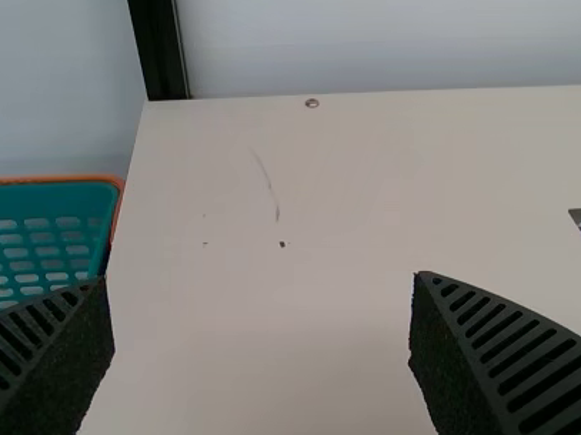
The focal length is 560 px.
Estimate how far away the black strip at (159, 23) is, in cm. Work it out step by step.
Real size: about 4.1 cm
Edges: (133, 29), (176, 20)
Apparent size = sqrt((176 - 133)^2 + (29 - 20)^2) = 44 px
Distance = focal length * real size / apparent size = 560 * 4.1 / 44 = 52.2 cm
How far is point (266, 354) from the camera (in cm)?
35.7
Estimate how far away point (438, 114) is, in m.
0.542
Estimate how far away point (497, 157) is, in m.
0.495
